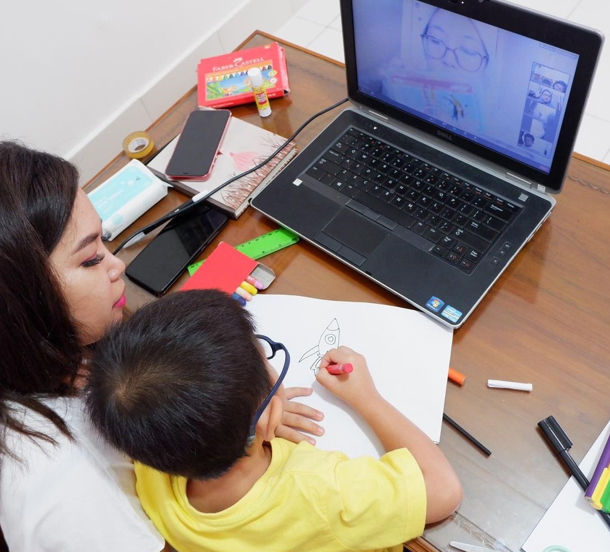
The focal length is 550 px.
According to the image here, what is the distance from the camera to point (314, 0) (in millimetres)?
2333

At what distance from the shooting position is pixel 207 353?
0.55 m

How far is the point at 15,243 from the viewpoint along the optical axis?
59 cm

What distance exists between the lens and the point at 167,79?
1.92 metres

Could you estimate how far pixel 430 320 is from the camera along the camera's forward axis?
0.75m

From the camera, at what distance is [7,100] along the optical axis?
4.91 ft

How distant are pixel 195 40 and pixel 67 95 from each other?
1.81ft

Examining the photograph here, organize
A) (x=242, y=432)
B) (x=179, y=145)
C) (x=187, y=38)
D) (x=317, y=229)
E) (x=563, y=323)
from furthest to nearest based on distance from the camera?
(x=187, y=38) → (x=179, y=145) → (x=317, y=229) → (x=563, y=323) → (x=242, y=432)

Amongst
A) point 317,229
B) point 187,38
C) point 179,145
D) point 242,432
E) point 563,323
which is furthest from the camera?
point 187,38

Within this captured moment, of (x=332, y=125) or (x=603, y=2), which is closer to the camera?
(x=332, y=125)

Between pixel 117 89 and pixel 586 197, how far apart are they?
1491mm

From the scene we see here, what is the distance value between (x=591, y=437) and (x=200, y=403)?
1.48 ft

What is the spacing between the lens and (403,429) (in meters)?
0.65

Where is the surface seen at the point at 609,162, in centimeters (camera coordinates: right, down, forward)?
(90, -33, 162)

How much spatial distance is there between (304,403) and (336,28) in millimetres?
1891

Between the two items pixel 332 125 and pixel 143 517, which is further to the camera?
pixel 332 125

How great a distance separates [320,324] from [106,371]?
12.4 inches

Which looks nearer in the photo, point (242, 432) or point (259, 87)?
point (242, 432)

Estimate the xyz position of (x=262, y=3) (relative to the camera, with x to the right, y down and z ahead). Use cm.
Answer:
(-17, -106, 214)

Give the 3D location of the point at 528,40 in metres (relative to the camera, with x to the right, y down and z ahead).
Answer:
(0.26, -0.28, 0.65)

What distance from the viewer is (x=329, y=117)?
101 centimetres

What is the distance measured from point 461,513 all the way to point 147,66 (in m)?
1.72

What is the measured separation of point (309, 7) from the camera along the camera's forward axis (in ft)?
7.58
